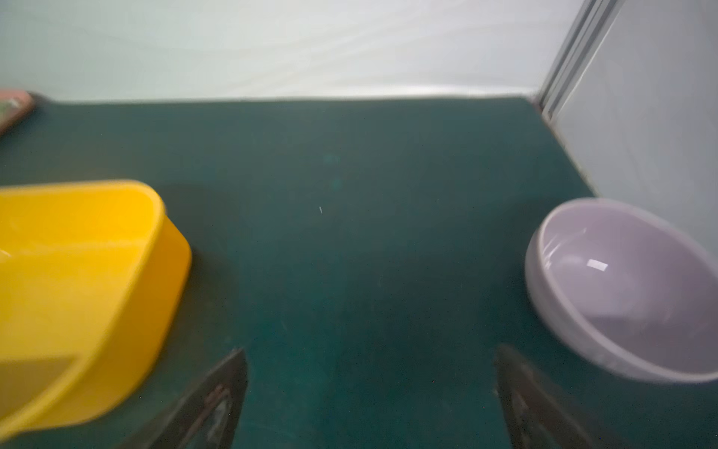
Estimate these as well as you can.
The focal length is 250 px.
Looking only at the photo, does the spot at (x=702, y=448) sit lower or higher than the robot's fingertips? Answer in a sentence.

The spot at (x=702, y=448) is lower in the photo.

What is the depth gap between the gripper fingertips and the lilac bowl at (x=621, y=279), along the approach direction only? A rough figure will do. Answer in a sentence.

Depth-wise, along the approach, the lilac bowl at (x=621, y=279) lies in front of the fingers by 12 cm.

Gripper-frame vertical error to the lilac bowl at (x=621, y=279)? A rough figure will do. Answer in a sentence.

The TCP, moving up or down in the gripper's frame to center on the lilac bowl at (x=621, y=279), needs to go 5 cm down.

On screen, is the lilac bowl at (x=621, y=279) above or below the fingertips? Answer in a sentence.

In the picture, the lilac bowl at (x=621, y=279) is above the fingertips.

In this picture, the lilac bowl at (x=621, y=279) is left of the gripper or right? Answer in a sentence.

With the gripper as reference, the lilac bowl at (x=621, y=279) sits to the right.

